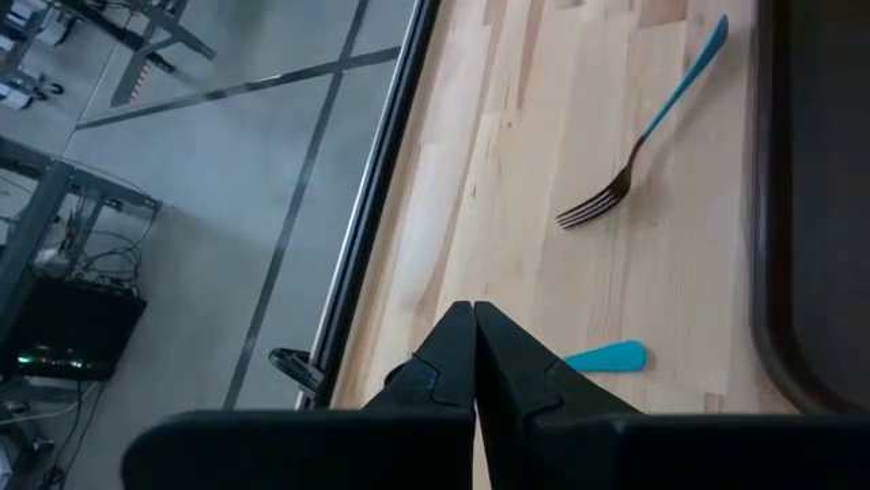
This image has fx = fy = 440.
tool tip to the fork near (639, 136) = 307 mm
